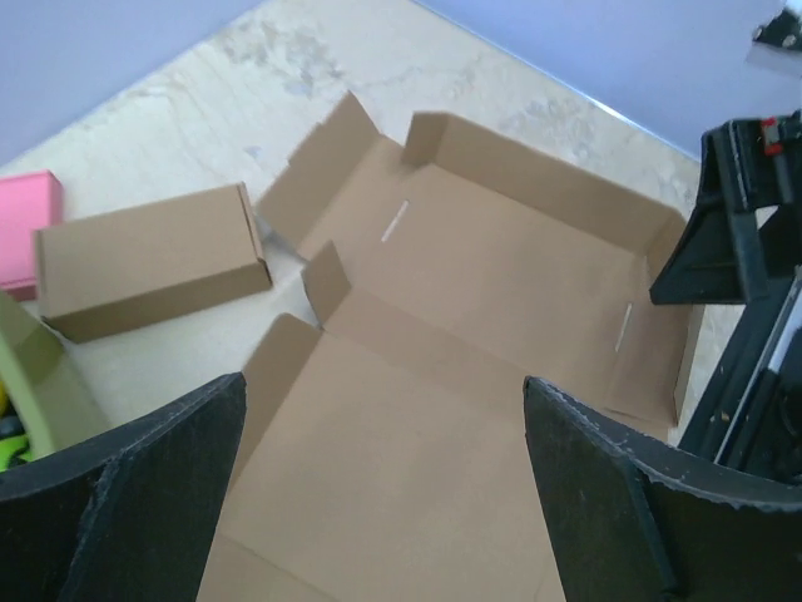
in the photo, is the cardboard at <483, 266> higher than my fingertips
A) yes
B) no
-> A
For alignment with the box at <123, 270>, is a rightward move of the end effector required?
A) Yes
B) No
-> B
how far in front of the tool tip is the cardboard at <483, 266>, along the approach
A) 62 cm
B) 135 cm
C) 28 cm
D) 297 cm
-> C
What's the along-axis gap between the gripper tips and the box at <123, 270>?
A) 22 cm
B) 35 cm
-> A
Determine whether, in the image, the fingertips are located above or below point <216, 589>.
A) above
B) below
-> A
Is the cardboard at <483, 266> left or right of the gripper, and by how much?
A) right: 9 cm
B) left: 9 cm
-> A
